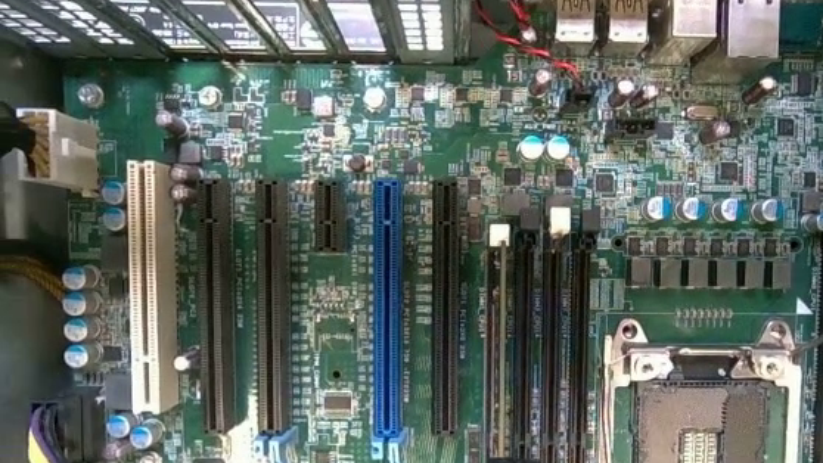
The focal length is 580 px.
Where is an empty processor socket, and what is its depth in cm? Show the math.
Pixel: (701, 438)
Opposite edges: (632, 449), (763, 457)
Size in the image = √((763 - 632)² + (457 - 449)²) = 131 px
Actual size ≈ 5.0 cm
Depth = focal length · actual size / size in the image = 580 · 5.0 / 131 = 22.1 cm
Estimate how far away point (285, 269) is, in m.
0.207
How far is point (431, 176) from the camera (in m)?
0.209
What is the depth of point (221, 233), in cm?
20.2
